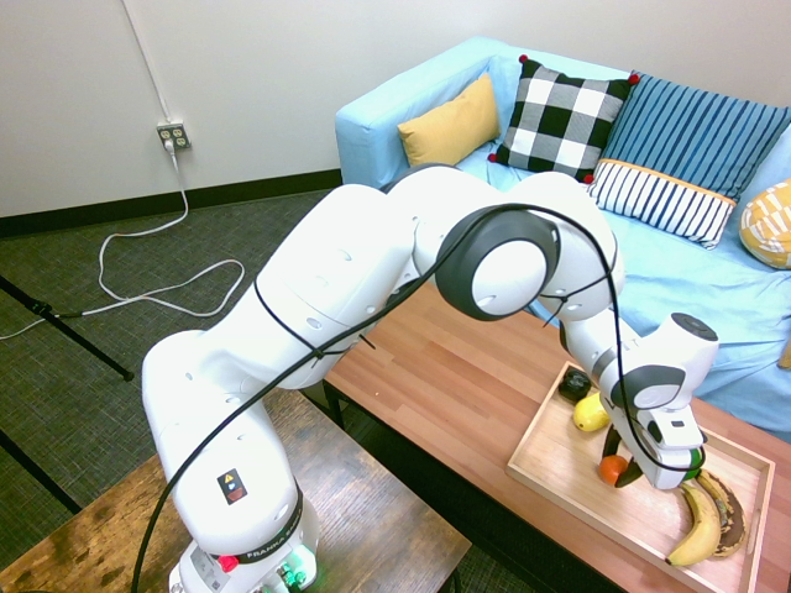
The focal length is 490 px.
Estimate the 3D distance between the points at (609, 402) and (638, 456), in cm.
11.3
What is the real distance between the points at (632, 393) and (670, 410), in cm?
12.0
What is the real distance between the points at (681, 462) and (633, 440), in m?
0.093
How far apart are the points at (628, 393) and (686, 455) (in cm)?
16.2
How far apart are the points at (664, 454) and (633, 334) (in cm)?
18.5
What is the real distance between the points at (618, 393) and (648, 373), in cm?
4.7
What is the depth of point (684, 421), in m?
0.736
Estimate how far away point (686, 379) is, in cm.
67.8
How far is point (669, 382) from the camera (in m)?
0.662
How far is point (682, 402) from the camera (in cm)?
73.1
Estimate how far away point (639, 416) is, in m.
0.764
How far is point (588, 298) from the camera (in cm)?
52.6
